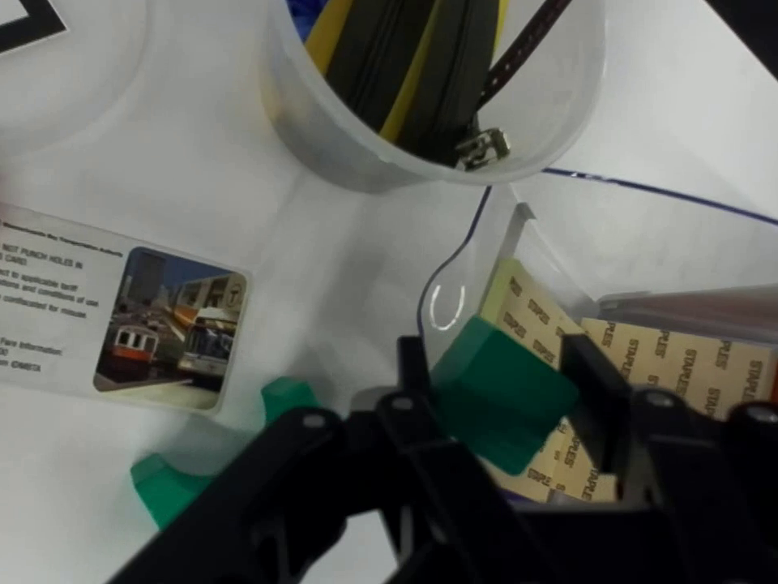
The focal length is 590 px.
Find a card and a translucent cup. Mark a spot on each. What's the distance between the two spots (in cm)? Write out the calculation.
Card: at (97, 315), depth ≈ 19.8 cm
Translucent cup: at (540, 108), depth ≈ 20.3 cm
Offset in the image plane ≈ 16.5 cm
Depth offset = 20.3 − 19.8 = 0.5 cm
Straight-line distance = √(offset in the image plane² + depth offset²) = √(16.5² + 0.5²) = 16.5 cm
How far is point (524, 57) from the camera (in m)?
0.20
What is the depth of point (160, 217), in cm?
20.9
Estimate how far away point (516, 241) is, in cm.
22.7
